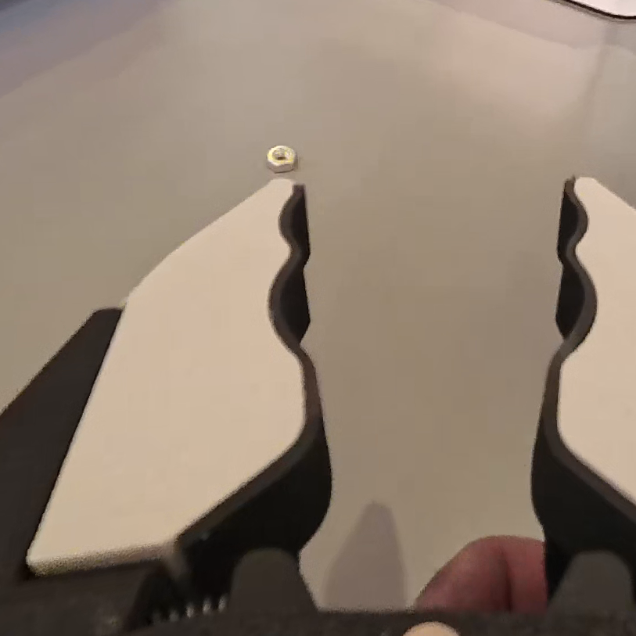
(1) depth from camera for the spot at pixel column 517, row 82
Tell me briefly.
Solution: The range from the camera to the spot at pixel column 517, row 82 is 34.5 cm.
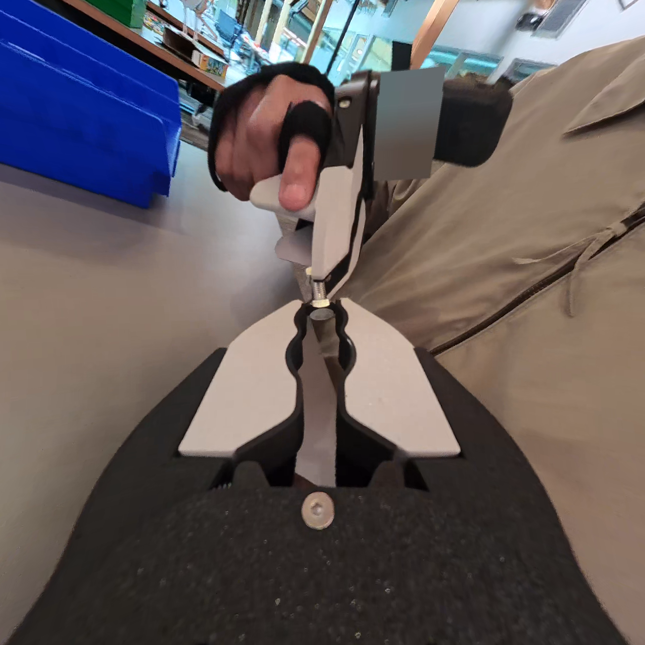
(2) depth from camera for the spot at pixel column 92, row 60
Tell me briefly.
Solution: The range from the camera to the spot at pixel column 92, row 60 is 35.0 cm.
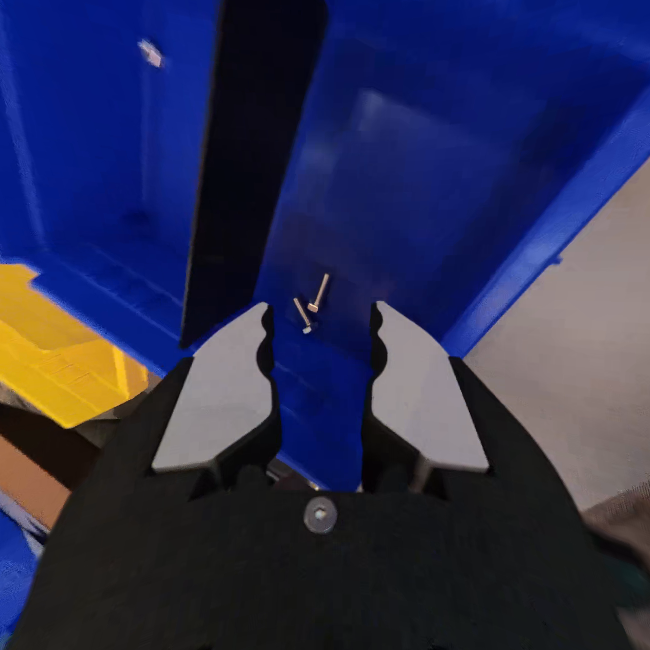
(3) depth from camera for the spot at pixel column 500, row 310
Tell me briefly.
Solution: The range from the camera to the spot at pixel column 500, row 310 is 12.6 cm.
